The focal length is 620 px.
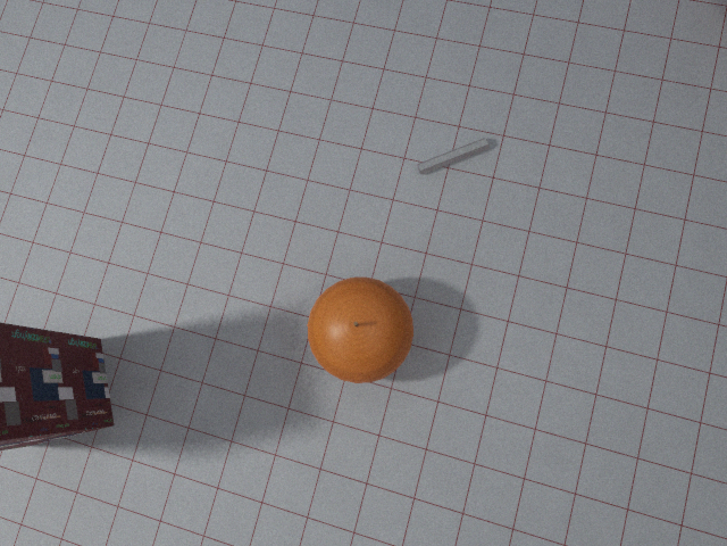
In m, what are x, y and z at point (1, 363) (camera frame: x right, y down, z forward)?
(-0.211, 0.053, 0.348)

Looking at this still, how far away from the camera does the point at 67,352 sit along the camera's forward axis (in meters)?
0.425

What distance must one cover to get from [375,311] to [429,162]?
0.141 m

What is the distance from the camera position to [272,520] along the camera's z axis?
44.8 cm

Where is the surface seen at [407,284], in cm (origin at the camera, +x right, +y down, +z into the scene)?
(3.3, 0.9, 47.3)

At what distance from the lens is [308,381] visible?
1.524ft

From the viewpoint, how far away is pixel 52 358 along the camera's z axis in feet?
1.324

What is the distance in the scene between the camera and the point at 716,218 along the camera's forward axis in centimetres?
46.7

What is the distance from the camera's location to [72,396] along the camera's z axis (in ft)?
1.365

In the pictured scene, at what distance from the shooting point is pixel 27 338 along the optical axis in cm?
38.1

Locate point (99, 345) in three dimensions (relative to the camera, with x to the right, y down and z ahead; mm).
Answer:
(-208, 57, 475)

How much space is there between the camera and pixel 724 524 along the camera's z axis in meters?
0.430

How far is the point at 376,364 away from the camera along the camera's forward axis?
406 mm

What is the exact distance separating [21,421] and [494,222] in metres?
0.350

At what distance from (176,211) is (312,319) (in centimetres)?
16.3
